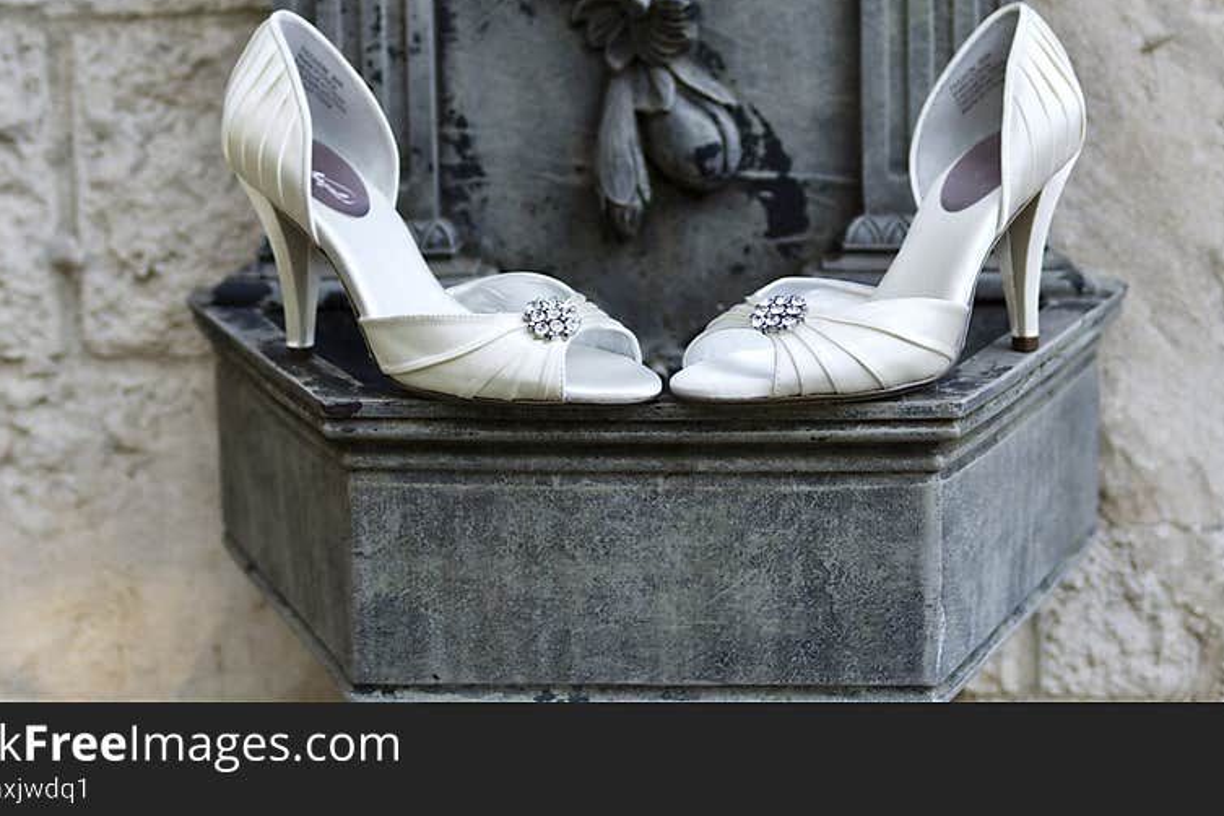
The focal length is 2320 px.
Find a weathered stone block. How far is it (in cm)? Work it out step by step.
Pixel: (659, 525)
Edges: (230, 525), (1094, 519)
Size in the image = sqrt((1094 - 230)^2 + (525 - 519)^2) = 864 px
Real size: about 40.2 cm
Distance from the camera = focal length * real size / size in the image = 2320 * 40.2 / 864 = 107.9 cm
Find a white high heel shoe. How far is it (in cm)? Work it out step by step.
Pixel: (377, 256)
Edges: (228, 83), (634, 402)
Size in the image = sqrt((634 - 228)^2 + (402 - 83)^2) = 516 px
Real size: about 25.7 cm
Distance from the camera = focal length * real size / size in the image = 2320 * 25.7 / 516 = 115.6 cm
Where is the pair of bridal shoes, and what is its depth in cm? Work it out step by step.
Pixel: (585, 348)
Edges: (267, 238), (1041, 238)
Size in the image = 1041 - 267 = 774 px
Real size: about 38.4 cm
Distance from the camera = focal length * real size / size in the image = 2320 * 38.4 / 774 = 115.1 cm
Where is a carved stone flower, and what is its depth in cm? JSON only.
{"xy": [641, 4], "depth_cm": 130.1}
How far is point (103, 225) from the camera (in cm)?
144.3
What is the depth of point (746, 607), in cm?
107.4
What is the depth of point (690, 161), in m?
1.32
